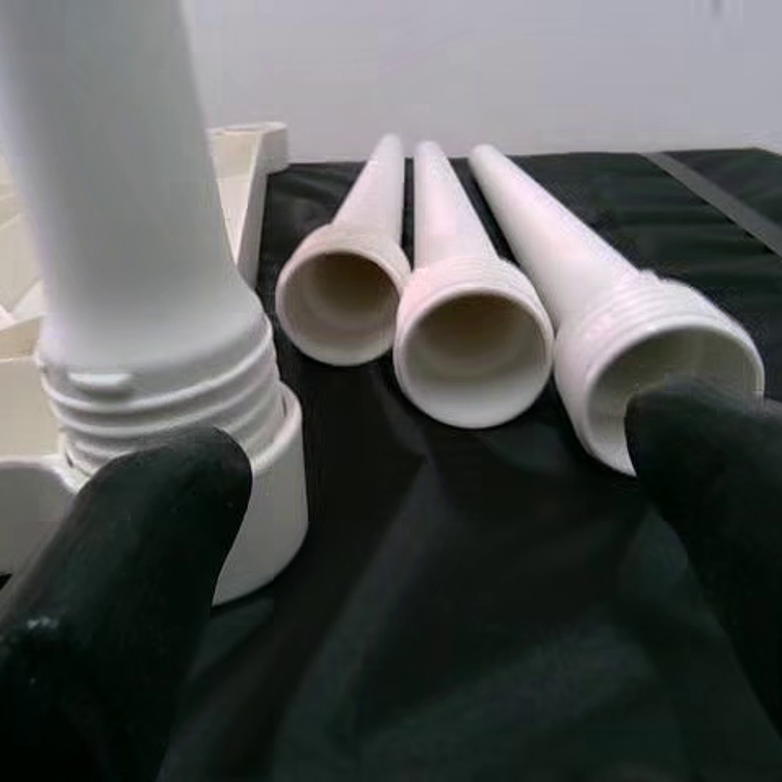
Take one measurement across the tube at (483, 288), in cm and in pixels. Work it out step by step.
True size ~ 4.4 cm
Opposite edges: (409, 281), (535, 294)
Size in the image = sqrt((535 - 409)**2 + (294 - 281)**2) = 127 px
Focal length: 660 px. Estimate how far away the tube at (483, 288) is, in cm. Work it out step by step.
Distance = focal length * true size / size in the image = 660 * 4.4 / 127 = 22.9 cm
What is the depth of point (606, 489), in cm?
19.5
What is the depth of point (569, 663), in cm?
14.2
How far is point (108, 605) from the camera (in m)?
0.06
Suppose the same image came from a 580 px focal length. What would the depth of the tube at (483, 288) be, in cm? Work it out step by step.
Distance = focal length * true size / size in the image = 580 * 4.4 / 127 = 20.1 cm
